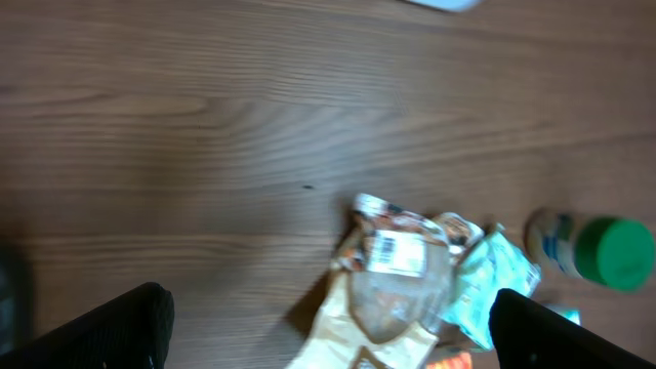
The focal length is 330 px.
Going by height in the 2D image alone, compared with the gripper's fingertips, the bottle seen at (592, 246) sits higher.
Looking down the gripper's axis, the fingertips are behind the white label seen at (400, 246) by 0.164 m.
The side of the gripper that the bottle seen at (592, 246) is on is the right.
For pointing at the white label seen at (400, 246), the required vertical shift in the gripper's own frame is down.
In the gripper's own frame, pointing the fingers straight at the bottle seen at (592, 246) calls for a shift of 0.240 m to the right and 0.109 m down.
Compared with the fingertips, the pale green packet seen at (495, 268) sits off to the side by 0.173 m to the right.
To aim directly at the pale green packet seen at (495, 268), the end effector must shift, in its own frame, down.
